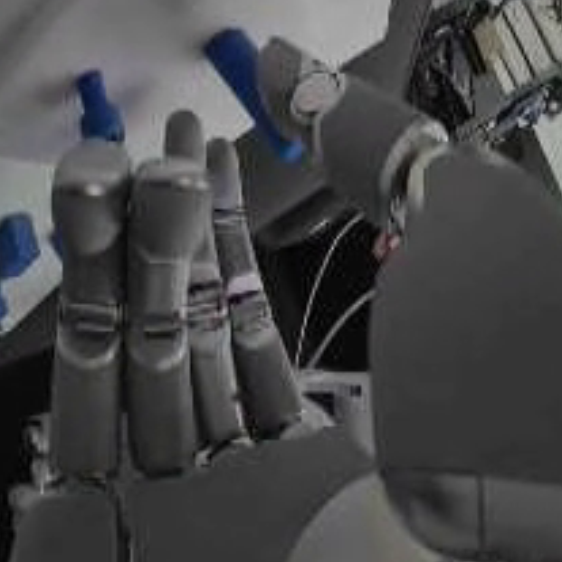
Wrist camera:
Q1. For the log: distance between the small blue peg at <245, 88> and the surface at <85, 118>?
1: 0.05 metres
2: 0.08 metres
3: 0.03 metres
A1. 1

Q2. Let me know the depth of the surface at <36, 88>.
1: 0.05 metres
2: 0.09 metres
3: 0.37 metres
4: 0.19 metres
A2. 2

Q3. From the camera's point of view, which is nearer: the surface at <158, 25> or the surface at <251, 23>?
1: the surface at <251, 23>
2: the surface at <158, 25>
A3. 2

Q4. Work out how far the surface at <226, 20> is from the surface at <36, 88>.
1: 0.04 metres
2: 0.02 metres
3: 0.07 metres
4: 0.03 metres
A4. 3

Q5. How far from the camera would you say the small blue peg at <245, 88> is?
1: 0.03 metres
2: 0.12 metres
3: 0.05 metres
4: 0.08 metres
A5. 2

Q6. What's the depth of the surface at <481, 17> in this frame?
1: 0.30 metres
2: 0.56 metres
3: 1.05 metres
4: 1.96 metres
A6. 3

